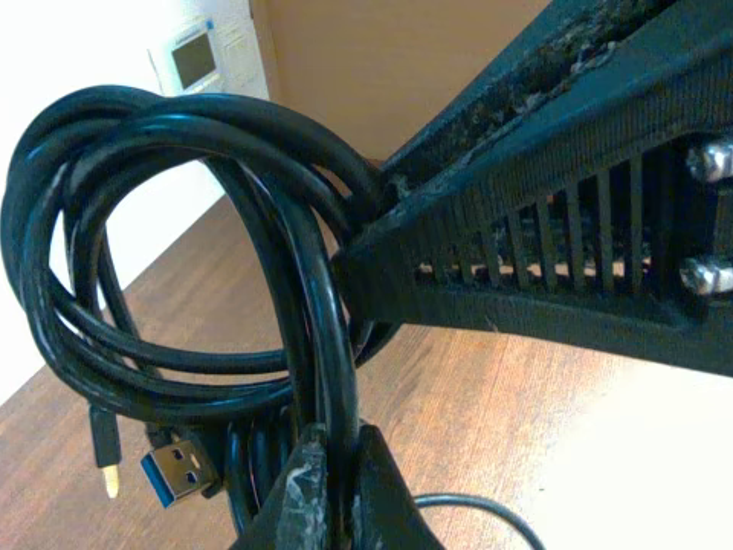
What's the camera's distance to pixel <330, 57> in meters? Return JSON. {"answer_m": 0.807}
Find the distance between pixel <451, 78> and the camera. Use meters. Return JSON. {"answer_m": 0.744}
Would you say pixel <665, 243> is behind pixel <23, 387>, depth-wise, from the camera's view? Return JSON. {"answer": false}
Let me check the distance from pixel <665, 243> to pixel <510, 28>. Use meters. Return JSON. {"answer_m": 0.675}
